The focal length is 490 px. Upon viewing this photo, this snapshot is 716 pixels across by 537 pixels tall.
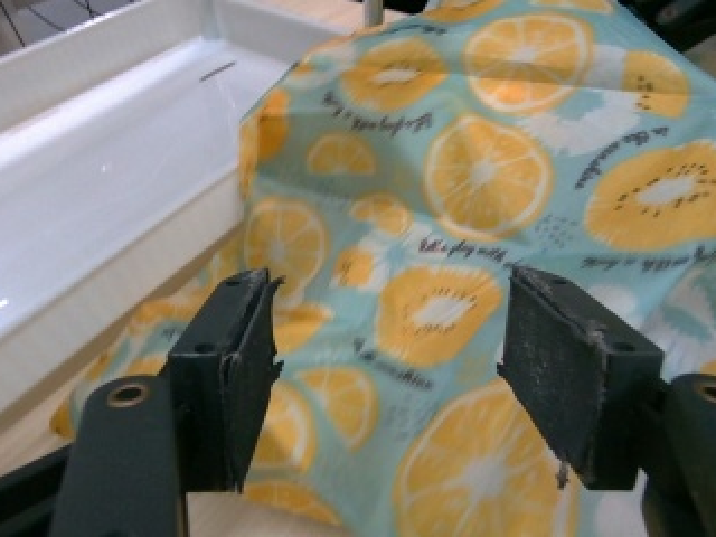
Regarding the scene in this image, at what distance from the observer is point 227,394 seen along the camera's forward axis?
0.071 meters

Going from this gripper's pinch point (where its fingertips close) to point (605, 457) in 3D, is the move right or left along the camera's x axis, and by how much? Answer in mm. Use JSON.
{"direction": "right", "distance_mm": 30}

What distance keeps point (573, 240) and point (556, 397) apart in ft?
0.373

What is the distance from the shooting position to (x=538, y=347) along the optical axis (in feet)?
0.305

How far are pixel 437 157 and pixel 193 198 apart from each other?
0.343ft

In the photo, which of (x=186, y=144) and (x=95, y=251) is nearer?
(x=95, y=251)

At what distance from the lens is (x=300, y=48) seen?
326 millimetres

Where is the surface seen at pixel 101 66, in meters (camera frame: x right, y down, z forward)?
(-0.182, -0.144, 0.339)

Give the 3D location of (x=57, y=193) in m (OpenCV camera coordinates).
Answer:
(-0.170, -0.042, 0.271)

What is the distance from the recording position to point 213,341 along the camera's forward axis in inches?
2.92

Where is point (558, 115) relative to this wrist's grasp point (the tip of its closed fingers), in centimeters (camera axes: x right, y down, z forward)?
(7.3, -7.0, 8.4)

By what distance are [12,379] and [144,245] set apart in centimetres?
6.9

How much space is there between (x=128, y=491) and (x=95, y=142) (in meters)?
0.304

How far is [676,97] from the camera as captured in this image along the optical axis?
0.615ft

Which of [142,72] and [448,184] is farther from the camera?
[142,72]

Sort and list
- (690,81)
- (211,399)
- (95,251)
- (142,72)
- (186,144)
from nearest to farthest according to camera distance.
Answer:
(211,399) < (690,81) < (95,251) < (186,144) < (142,72)

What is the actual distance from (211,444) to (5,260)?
0.227 metres

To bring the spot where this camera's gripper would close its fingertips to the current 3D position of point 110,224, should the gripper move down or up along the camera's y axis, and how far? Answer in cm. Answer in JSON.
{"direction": "up", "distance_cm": 3.1}

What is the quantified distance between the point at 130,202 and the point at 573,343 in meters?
0.252

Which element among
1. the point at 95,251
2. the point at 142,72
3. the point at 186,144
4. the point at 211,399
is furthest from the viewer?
the point at 142,72

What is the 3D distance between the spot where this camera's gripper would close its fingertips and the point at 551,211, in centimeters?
10.5

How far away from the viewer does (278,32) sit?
0.334m

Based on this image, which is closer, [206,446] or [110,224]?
[206,446]

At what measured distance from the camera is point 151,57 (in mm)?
364

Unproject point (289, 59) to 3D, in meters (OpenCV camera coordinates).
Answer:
(-0.048, -0.147, 0.339)

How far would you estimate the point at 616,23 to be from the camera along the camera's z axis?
20.0cm

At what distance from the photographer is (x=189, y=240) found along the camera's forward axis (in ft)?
0.717
